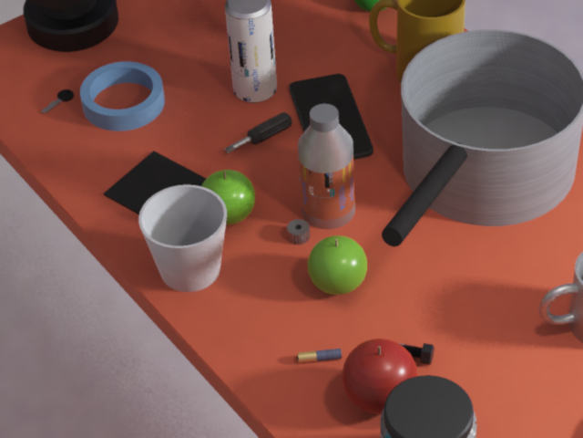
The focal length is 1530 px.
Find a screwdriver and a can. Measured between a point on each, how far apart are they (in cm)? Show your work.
Screwdriver: at (263, 131), depth ≈ 176.6 cm
Can: at (251, 49), depth ≈ 176.4 cm
Difference across the image ≈ 9.5 cm
Depth difference = 176.6 − 176.4 = 0.2 cm
Total distance = √(difference across the image² + depth difference²) = √(9.5² + 0.2²) = 9.5 cm
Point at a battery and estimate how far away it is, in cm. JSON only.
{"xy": [319, 355], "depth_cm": 154.1}
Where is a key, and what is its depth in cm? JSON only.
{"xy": [61, 98], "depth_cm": 184.7}
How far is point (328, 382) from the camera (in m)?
1.528
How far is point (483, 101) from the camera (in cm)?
179.1
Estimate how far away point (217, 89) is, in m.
1.848
